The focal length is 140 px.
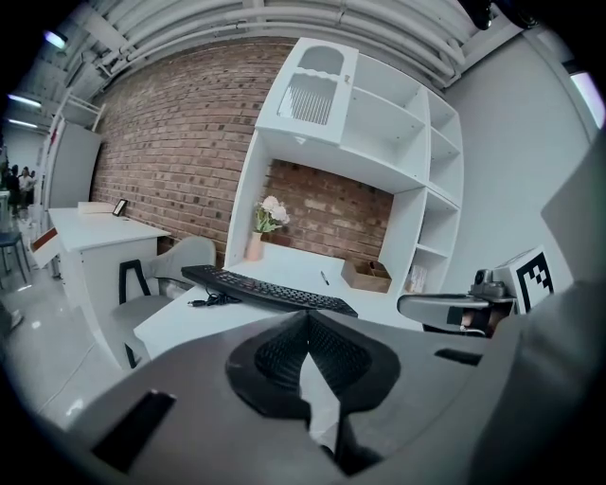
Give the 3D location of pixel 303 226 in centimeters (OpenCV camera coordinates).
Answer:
(0.0, -7.9, 79.7)

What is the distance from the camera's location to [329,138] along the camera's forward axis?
1.395 feet

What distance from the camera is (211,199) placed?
749mm

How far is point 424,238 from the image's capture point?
28.80 inches

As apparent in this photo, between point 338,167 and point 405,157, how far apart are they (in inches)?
15.57

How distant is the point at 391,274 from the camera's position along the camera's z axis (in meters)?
0.62

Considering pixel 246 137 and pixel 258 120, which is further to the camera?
pixel 246 137

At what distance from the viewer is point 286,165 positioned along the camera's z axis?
0.74m

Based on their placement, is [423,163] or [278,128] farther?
[423,163]

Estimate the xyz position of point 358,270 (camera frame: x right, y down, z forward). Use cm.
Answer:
(27.7, 14.9, 69.0)

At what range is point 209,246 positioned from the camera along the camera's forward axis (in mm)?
689

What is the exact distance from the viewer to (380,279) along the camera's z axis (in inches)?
23.44

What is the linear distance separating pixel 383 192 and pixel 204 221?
1.11 m

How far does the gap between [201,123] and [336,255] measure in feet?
4.05

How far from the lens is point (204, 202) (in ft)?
2.45

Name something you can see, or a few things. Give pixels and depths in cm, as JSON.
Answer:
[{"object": "keyboard", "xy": [269, 288], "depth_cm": 36.3}]

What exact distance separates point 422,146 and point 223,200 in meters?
1.07

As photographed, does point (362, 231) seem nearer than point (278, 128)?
No
